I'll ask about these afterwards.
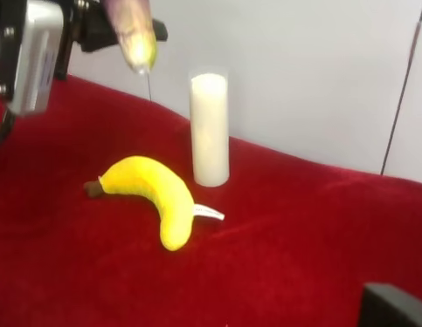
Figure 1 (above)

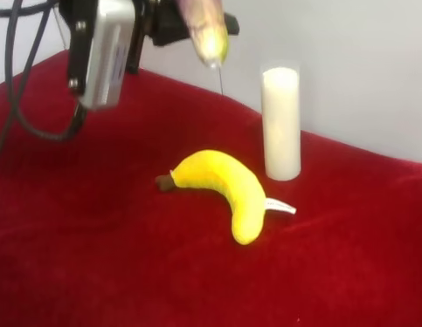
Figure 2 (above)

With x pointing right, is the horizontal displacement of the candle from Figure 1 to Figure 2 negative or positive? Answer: Positive
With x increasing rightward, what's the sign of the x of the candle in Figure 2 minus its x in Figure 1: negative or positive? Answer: Positive
